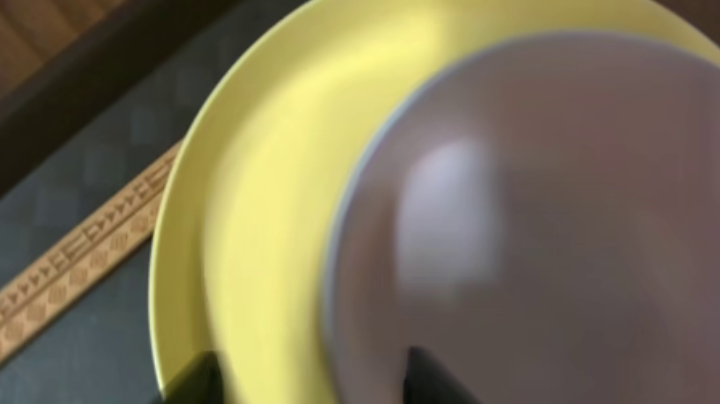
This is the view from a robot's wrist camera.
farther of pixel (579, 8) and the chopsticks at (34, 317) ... pixel (579, 8)
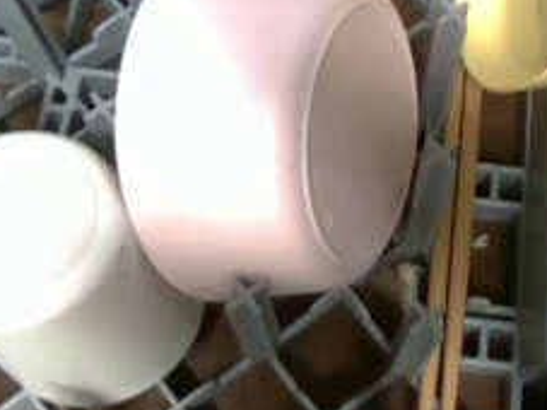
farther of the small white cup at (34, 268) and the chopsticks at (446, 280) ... the chopsticks
